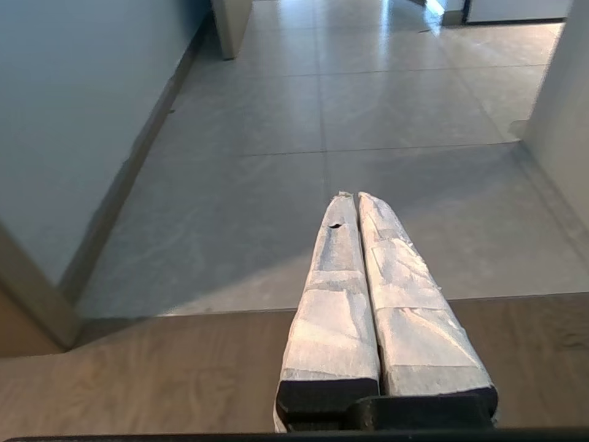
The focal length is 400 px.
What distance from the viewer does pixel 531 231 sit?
3.371 ft

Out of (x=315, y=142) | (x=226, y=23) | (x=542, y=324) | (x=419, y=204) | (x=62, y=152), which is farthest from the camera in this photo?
(x=226, y=23)

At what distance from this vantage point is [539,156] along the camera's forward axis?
1224 mm

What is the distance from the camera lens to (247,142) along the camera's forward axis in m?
1.449

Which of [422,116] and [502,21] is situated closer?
[422,116]

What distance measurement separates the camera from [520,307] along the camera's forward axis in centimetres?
86.2

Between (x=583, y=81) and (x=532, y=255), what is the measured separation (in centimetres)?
48.4

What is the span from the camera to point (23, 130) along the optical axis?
0.860 m

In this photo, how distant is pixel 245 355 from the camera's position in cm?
84.6

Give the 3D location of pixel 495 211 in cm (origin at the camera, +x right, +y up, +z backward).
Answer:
(56.7, 2.6, -109.2)

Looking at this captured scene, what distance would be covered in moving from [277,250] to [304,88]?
3.101ft

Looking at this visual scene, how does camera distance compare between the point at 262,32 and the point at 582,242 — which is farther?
the point at 262,32

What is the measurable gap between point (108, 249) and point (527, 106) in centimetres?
155.2

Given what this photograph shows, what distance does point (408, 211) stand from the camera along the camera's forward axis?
1118 mm

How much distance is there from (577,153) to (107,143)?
1.319 metres

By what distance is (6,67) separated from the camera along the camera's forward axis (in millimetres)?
822

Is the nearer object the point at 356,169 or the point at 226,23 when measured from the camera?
the point at 356,169

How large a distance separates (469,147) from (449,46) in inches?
36.24

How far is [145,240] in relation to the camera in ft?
3.675

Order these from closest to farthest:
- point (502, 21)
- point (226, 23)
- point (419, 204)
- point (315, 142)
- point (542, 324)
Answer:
point (542, 324), point (419, 204), point (315, 142), point (226, 23), point (502, 21)

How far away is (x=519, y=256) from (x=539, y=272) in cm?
6.2

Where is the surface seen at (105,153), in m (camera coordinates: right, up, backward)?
(-0.541, 0.194, -1.184)

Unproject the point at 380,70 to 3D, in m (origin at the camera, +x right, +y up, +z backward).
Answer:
(0.396, 0.689, -1.824)
